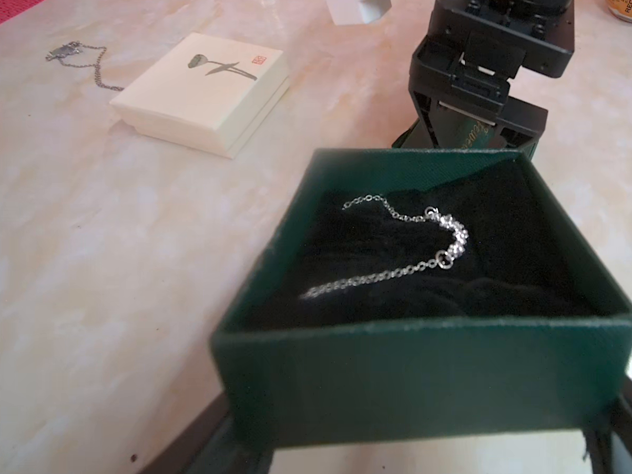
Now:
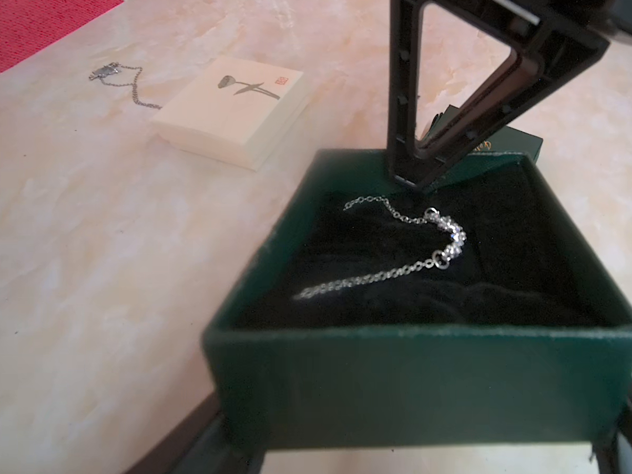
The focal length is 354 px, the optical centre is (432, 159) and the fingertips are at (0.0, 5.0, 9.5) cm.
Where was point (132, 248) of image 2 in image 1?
[91, 245]
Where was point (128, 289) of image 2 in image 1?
[85, 291]
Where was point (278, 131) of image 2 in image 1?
[256, 115]
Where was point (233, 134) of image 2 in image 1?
[205, 118]
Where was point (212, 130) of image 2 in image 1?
[181, 113]
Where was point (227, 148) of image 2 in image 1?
[199, 134]
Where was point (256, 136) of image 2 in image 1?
[231, 120]
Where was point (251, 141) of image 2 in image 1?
[225, 126]
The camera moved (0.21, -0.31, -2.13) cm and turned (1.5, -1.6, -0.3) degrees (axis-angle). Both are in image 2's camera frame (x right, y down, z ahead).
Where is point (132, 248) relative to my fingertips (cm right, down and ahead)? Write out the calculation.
Same point in image 1: (91, 245)
Lens distortion: small
Corrected for the turn = (91, 245) rotated by (-1.5, 1.6, 0.3) degrees = (107, 251)
Parallax in x = 107 − 132 = -25 px
Pixels from centre = 107 − 432 = -325 px
Depth = (focal length × move right − pixels from centre × move ahead) / parallax = (354 × 0.21 − (-325) × (-2.13)) / (-25) = (74.34 − 692.25) / (-25) = -617.91 / (-25) = 24.7 cm
Right of the camera ≈ -20.9 cm
Down from the camera ≈ 5.9 cm
From the fingertips = (right, down, depth) − fingertips = (-20.9, 5.9, 24.7) − (0.0, 5.0, 9.5) = (-20.9, 0.9, 15.2) cm
Is that point where the fingertips would close? no
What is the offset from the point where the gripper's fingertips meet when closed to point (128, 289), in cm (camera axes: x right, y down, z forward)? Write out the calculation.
Same point in image 1: (85, 291)
Lens distortion: small
Corrected for the turn = (85, 291) rotated by (-1.5, 1.6, 0.3) degrees = (100, 296)
Parallax in x = 100 − 128 = -28 px
Pixels from centre = 100 − 432 = -332 px
Depth = (focal length × move right − pixels from centre × move ahead) / parallax = (354 × 0.21 − (-332) × (-2.13)) / (-28) = (74.34 − 707.16) / (-28) = -632.82 / (-28) = 22.6 cm
Right of the camera ≈ -19.4 cm
Down from the camera ≈ 7.9 cm
From the fingertips = (right, down, depth) − fingertips = (-19.4, 7.9, 22.6) − (0.0, 5.0, 9.5) = (-19.4, 2.9, 13.1) cm
Is that point where the fingertips would close? no
